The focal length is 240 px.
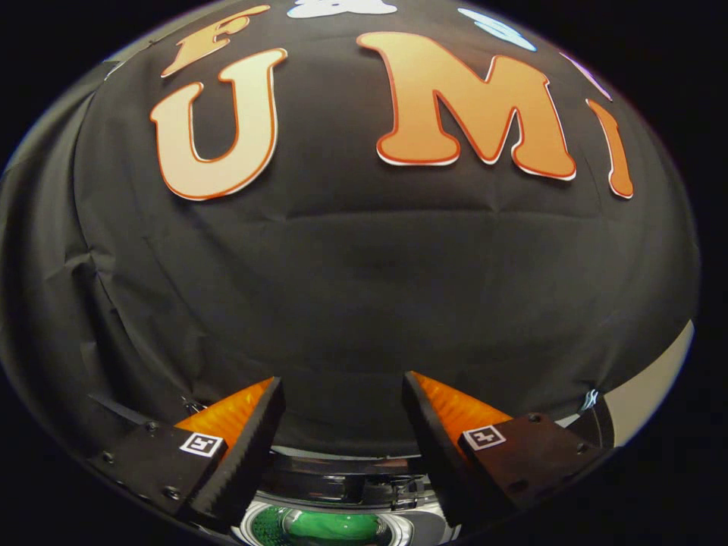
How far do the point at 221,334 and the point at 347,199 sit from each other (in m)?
0.441

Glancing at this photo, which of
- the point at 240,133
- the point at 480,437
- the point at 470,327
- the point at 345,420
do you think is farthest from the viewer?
the point at 345,420

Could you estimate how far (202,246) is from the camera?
38.9 cm

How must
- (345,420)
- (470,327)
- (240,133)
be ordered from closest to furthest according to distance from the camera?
(240,133) → (470,327) → (345,420)

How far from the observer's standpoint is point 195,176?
32.3 centimetres

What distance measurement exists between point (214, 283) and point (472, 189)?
500 mm

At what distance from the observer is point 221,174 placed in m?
0.324

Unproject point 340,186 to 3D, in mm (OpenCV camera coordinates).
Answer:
(-33, -144, 335)

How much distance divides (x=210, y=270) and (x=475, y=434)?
49.2 cm

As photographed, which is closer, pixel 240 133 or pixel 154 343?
pixel 240 133

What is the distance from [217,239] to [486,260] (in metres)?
0.467

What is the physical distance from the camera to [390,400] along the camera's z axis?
1.634 ft

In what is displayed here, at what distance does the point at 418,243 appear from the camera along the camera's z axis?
36.3 cm

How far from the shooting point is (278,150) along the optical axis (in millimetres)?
312

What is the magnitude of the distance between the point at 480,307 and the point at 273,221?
390mm

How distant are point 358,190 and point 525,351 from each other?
0.509 meters

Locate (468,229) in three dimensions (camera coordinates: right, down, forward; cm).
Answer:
(16.2, -7.7, 34.9)

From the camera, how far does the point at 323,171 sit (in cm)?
32.6

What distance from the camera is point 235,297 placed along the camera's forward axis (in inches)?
16.91

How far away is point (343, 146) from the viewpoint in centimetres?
30.7

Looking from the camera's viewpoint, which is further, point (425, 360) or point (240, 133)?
point (425, 360)

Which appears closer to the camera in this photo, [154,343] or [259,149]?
[259,149]

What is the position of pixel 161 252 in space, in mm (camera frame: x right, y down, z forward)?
(-444, -56, 401)
